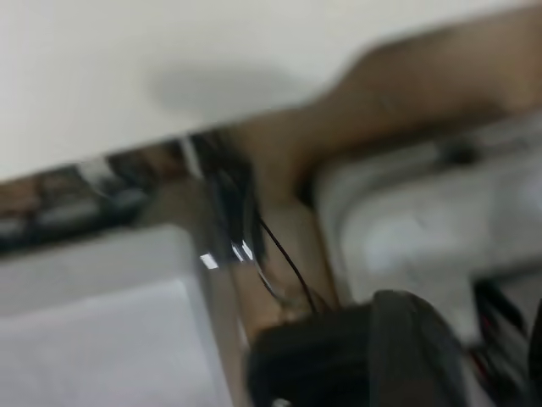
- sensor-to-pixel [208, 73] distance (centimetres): 37.0
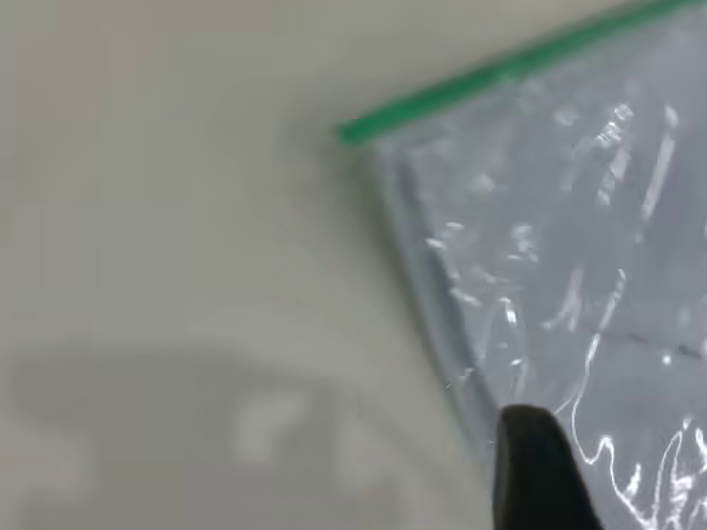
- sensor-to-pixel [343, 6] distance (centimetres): 33.7
